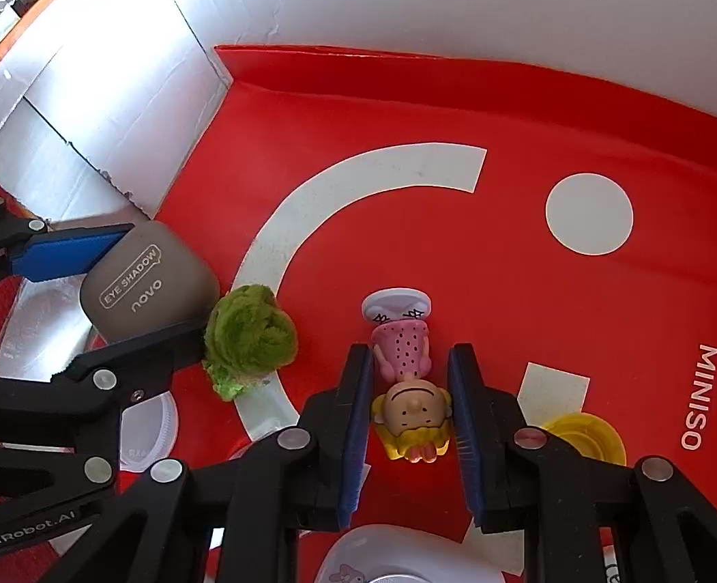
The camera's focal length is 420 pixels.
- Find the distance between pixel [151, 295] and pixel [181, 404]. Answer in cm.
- 4.2 centimetres
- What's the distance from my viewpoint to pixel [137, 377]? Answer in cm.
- 11.4 centimetres
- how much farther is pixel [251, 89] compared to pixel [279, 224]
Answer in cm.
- 2.9 centimetres
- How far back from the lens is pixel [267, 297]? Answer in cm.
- 13.2 centimetres
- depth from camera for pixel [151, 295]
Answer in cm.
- 13.8 centimetres
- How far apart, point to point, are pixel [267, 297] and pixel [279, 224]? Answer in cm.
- 4.1 centimetres
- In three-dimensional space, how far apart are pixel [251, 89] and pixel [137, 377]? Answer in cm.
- 14.9 centimetres
